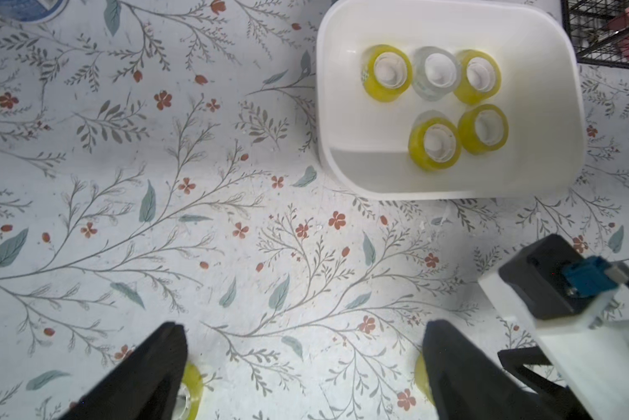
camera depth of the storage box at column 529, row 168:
11 inches.
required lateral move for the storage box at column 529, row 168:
Right.
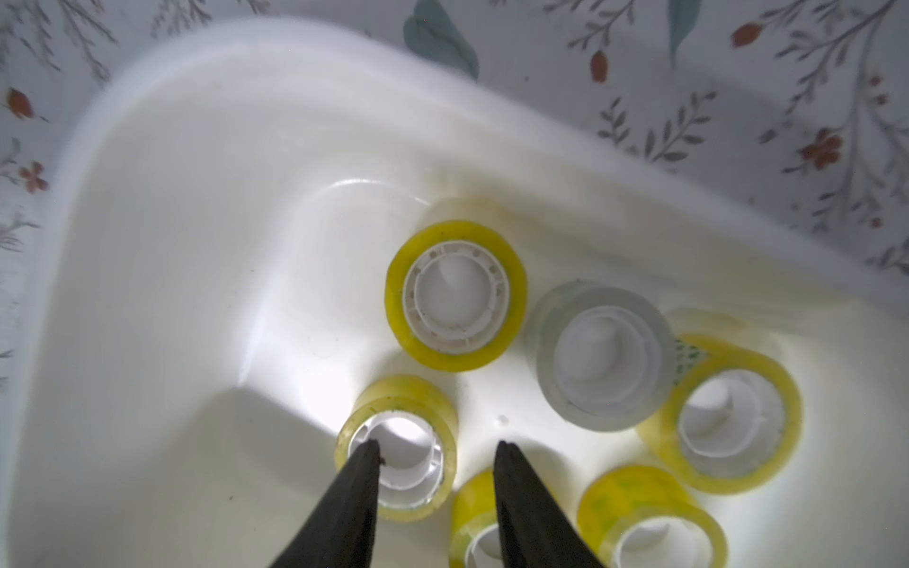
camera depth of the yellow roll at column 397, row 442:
5 inches.
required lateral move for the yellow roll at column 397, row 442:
Left.
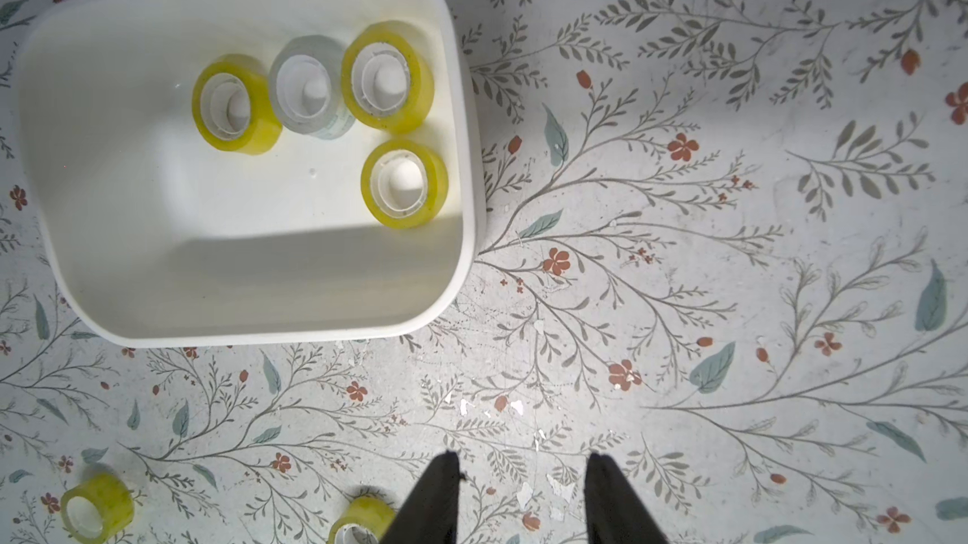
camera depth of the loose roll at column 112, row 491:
12 inches.
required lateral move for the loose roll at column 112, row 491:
Left.
